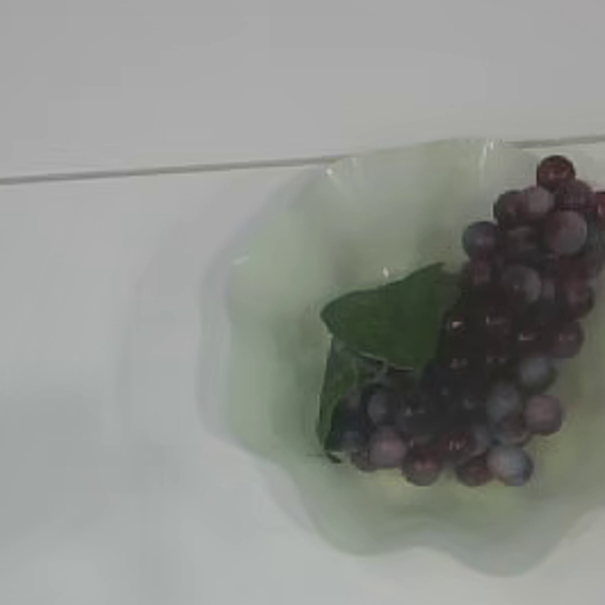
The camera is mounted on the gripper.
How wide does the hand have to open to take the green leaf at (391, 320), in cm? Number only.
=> 5.1
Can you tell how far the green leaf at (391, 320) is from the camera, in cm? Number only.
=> 51.5
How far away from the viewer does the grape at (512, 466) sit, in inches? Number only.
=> 20.4
